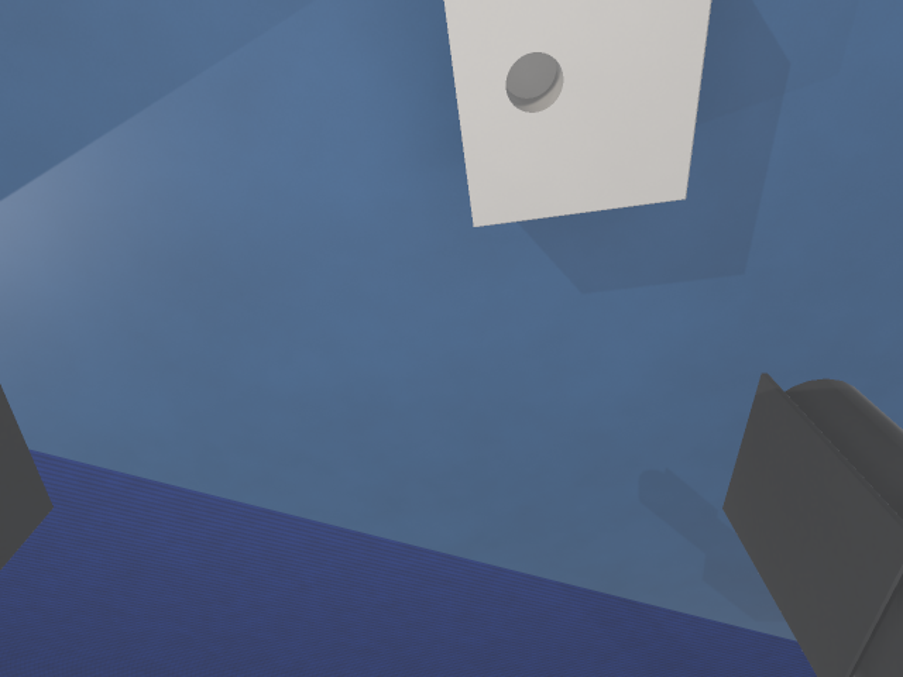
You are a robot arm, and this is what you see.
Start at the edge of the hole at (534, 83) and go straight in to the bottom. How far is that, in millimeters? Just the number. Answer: 12
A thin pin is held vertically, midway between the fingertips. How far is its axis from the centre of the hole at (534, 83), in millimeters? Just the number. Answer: 37
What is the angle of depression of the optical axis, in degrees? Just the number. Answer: 50
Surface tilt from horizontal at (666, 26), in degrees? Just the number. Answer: 0
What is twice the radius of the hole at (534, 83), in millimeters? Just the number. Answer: 15
